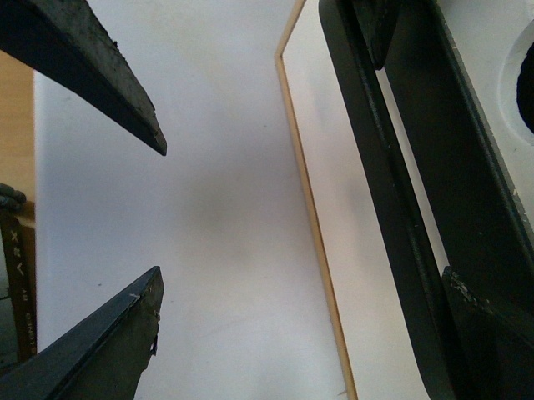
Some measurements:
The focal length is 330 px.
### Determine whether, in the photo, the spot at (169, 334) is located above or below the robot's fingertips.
below

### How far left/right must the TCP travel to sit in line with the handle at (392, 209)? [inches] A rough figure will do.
right: 1 inch

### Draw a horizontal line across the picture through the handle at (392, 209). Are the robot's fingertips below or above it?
below

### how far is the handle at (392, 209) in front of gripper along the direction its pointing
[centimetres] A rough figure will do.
approx. 1 centimetre

